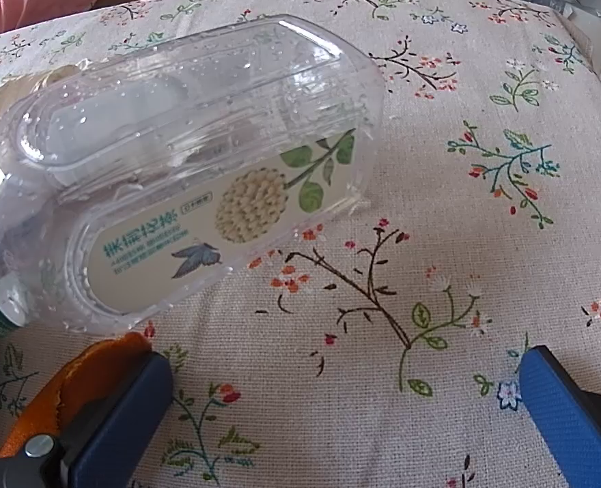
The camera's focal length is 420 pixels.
Operator: Need depth of the point at (595, 117) from the camera. I need it in cm.
Robot: Roughly 15.9 cm from the viewpoint.
Operator: the depth at the flowery cloth at pixel (412, 261)? I need it in cm.
Robot: About 13.0 cm from the camera.
Operator: How far are the point at (506, 134) and the flowery cloth at pixel (412, 261) from each other? I need it in cm.
Robot: 7.6 cm
Operator: Estimate the camera's range to the point at (116, 39). I need it in cm.
Robot: I'd say 23.5 cm.
Operator: Roughly how far is the point at (591, 342) from the point at (323, 151) in the actual scene? I need it in cm.
Robot: Estimated: 10.0 cm.
Operator: I need the actual distance from the point at (186, 332) to the point at (464, 268), not the on-screen one. I need it in cm.
Robot: 8.9 cm
Operator: Looking at this photo, is the point at (506, 134) or the point at (186, 332) farther from where the picture was taken?
Robot: It would be the point at (506, 134).
Operator: Which one is less deep in the scene, the point at (464, 268) or the point at (323, 151)?
Robot: The point at (323, 151) is nearer the lens.
